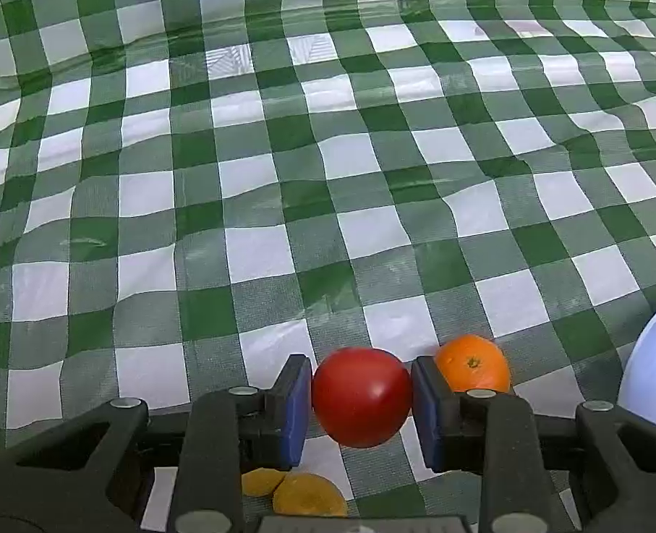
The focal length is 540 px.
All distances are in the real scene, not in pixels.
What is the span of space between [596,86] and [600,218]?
0.457 feet

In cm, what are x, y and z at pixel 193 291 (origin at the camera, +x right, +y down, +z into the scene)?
(-6.8, 1.3, 26.7)

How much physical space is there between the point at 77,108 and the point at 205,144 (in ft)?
0.378

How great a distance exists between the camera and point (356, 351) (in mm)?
154

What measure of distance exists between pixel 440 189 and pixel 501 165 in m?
0.049

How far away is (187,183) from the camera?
1.016 feet

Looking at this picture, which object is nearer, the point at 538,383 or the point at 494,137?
the point at 538,383

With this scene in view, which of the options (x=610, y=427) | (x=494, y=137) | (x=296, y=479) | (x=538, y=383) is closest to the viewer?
(x=610, y=427)

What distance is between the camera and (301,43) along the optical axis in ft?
1.262

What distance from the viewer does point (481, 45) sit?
38.2 cm

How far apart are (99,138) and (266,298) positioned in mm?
170

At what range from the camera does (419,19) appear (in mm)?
400

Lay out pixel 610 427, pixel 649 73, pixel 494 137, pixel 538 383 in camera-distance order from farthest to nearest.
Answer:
pixel 649 73 → pixel 494 137 → pixel 538 383 → pixel 610 427

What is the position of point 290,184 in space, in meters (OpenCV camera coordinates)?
(-0.022, -0.048, 0.309)

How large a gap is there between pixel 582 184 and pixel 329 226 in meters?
0.166

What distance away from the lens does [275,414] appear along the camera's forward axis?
0.107 meters

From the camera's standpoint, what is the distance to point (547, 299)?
27.1cm

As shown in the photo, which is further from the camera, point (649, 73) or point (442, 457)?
point (649, 73)

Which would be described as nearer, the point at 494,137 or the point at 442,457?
the point at 442,457

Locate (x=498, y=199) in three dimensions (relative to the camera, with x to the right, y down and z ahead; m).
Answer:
(0.100, -0.039, 0.304)

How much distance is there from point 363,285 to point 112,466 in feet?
0.682

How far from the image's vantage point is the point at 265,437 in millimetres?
101

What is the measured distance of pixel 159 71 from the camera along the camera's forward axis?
37.1cm
